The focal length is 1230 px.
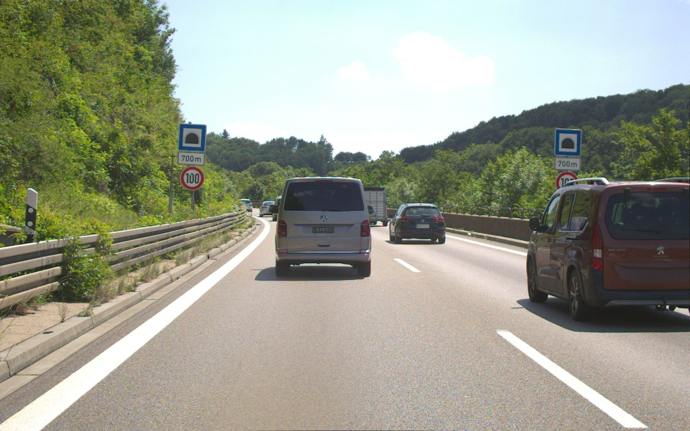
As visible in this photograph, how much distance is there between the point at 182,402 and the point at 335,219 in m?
13.6

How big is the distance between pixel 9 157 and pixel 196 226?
31.5 feet

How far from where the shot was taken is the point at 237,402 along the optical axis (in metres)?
9.19

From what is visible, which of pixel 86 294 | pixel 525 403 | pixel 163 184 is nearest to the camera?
pixel 525 403

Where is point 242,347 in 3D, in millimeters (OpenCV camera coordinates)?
(-1017, 1373, 12487)

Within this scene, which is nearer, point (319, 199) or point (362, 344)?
point (362, 344)

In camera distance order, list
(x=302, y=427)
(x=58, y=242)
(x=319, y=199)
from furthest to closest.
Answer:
(x=319, y=199), (x=58, y=242), (x=302, y=427)

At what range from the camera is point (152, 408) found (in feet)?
28.8

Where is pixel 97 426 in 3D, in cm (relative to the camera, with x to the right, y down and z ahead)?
(-161, 140, 808)

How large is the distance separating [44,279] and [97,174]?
20.3m

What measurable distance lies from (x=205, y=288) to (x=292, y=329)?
6645 millimetres

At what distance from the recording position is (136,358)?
37.9 feet

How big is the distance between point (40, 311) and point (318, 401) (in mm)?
6111

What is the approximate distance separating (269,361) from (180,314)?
5.15m

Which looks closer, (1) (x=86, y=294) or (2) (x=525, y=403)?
(2) (x=525, y=403)

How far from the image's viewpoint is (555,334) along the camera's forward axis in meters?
14.1

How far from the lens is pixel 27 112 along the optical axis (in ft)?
88.7

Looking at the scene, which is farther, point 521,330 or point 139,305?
point 139,305

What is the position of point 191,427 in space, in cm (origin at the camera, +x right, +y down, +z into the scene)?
(-100, 142, 817)

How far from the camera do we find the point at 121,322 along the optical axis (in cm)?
1485

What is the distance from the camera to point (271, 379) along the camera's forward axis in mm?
10212

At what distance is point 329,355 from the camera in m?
11.9

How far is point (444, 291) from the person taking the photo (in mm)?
20255
